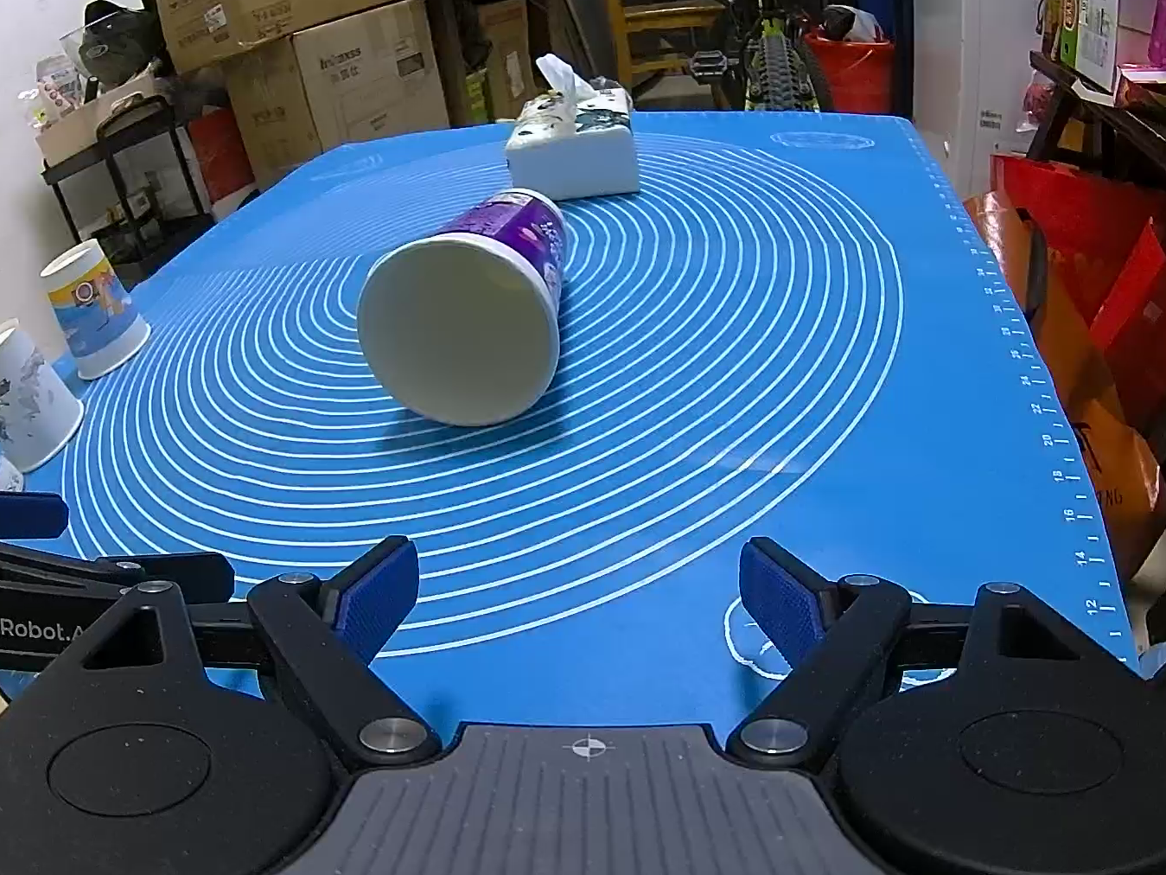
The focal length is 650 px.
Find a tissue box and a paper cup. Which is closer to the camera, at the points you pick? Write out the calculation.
Tissue box: at (563, 152), depth: about 42.0 cm
Paper cup: at (458, 309), depth: about 23.5 cm
Compare the depths: 23.5 < 42.0
Closer to the camera: paper cup
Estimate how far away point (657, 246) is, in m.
0.37
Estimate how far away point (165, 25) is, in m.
0.87
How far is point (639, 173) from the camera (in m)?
0.43
